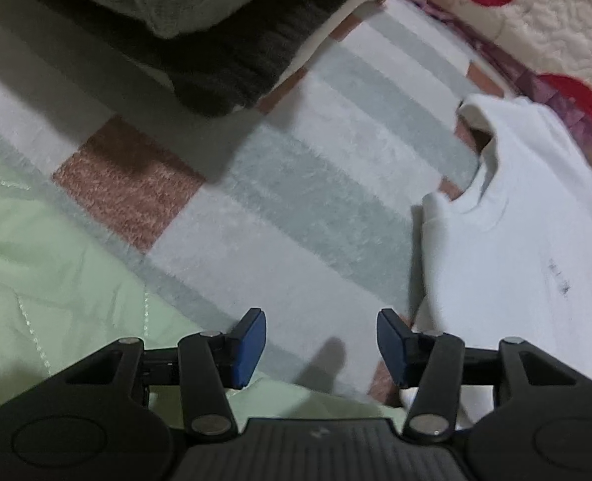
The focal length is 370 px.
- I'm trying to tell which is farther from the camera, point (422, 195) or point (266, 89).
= point (422, 195)
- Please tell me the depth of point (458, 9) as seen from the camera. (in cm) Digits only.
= 41.7
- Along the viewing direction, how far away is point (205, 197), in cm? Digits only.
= 19.4
